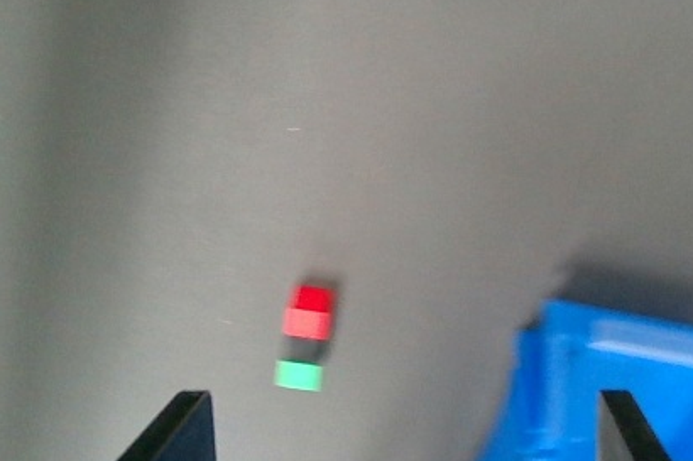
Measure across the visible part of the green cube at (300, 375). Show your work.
Actual span ≈ 5.0 cm
Edges: (275, 372), (322, 379)
Span in pixels = √((322 − 275)² + (379 − 372)²) = 48 px
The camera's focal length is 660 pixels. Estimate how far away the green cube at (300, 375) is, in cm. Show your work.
Distance = focal length × actual span ÷ span in pixels = 660 × 5.0 ÷ 48 = 68.8 cm
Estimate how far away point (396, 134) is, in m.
0.574
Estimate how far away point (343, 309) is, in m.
0.664
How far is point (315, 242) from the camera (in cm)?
62.4
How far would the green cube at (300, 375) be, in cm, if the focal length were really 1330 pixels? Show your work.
Distance = focal length × actual span ÷ span in pixels = 1330 × 5.0 ÷ 48 = 138.5 cm
